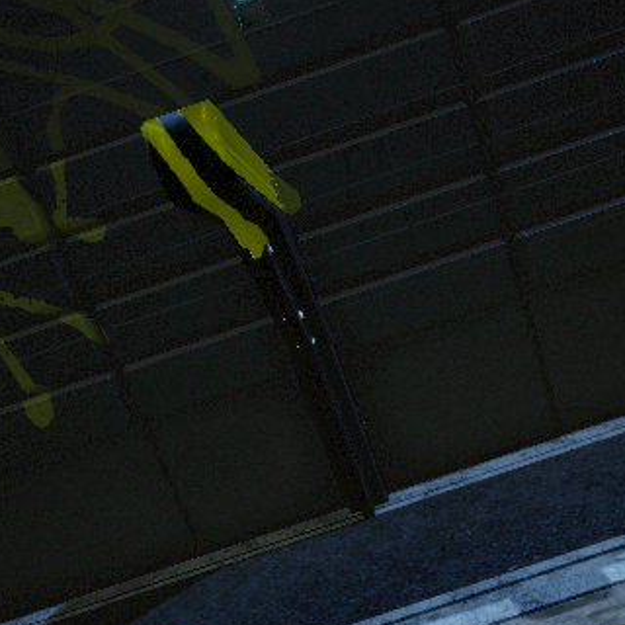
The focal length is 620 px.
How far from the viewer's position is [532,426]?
9.20 meters

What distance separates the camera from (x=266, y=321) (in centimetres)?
934

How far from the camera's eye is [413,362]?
9337 millimetres

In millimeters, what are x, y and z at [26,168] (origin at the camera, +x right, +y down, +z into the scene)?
(-3859, -1843, 9941)

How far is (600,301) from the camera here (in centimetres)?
904

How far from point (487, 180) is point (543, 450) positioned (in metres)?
3.94

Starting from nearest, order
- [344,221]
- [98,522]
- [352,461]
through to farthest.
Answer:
[352,461] → [344,221] → [98,522]

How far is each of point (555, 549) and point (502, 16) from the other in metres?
6.92

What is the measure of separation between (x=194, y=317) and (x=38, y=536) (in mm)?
4318

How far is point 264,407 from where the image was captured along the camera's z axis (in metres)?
9.57

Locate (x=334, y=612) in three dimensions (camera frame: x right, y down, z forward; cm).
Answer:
(23, 319, 623)

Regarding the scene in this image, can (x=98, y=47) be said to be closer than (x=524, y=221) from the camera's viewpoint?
No

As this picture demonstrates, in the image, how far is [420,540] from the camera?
23.7ft

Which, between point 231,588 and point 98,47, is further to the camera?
point 98,47

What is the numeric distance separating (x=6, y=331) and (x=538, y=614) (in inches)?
328

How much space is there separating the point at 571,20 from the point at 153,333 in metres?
7.09

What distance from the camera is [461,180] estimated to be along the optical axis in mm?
9033

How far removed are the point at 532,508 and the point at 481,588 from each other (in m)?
1.69

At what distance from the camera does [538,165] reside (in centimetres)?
885

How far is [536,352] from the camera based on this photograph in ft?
30.7

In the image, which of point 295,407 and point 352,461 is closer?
point 352,461

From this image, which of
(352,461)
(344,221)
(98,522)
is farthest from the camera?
(98,522)

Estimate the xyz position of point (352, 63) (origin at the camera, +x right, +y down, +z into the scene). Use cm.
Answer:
(62, -318, 904)
